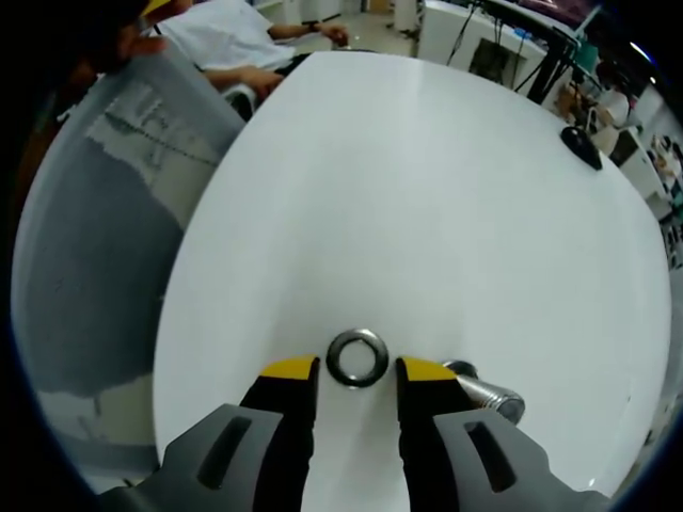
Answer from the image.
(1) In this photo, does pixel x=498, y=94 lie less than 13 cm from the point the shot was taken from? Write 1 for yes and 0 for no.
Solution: 0
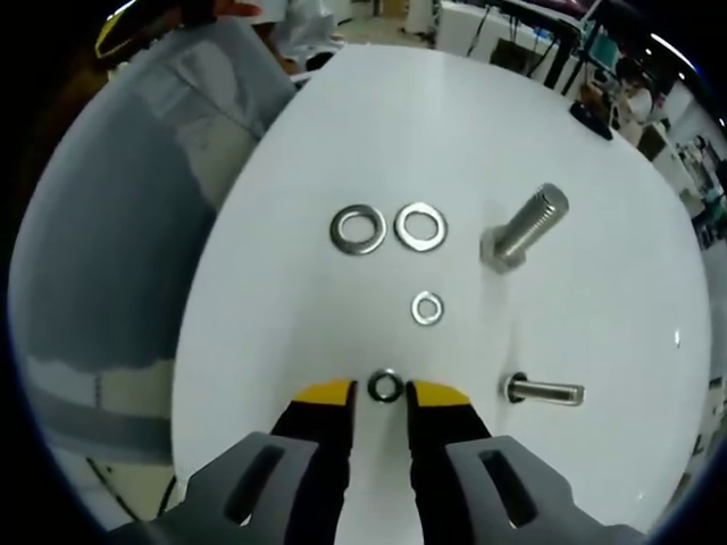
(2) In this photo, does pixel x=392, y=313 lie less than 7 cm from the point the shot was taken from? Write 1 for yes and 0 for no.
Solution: 0
